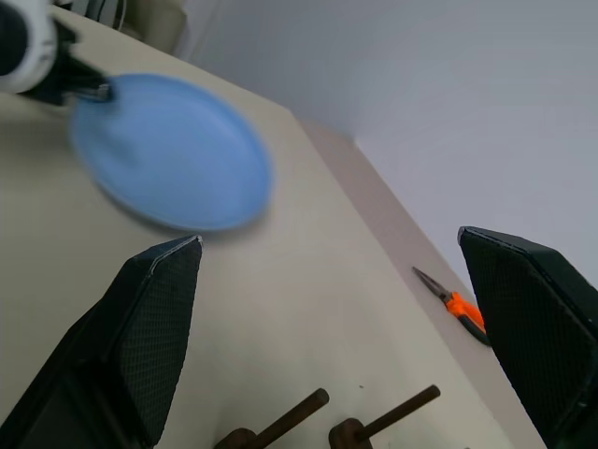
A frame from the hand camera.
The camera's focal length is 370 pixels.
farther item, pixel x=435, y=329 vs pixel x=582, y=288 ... Pixel x=435, y=329.
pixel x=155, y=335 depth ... 7 cm.
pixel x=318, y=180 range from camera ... 59 cm.
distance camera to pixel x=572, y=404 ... 6 cm.
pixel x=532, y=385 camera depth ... 7 cm.
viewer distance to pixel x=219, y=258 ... 32 cm.
